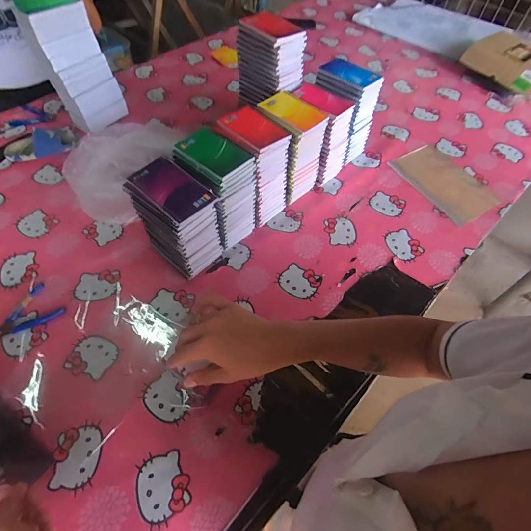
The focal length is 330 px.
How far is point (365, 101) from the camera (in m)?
0.799
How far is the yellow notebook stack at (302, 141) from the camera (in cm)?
75.9
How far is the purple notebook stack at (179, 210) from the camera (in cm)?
63.7
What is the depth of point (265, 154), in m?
0.676
